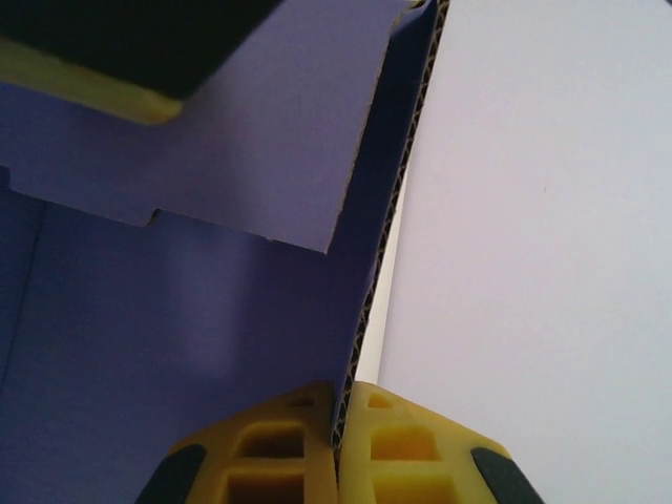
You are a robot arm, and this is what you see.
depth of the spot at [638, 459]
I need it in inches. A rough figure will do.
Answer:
22 in.
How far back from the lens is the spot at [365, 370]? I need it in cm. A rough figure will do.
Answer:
59 cm.
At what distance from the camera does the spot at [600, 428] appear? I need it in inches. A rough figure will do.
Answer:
22 in.
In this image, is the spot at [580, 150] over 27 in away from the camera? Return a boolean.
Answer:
False
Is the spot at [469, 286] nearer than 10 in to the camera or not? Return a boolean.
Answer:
False
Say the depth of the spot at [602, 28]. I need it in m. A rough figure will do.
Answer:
0.44 m.
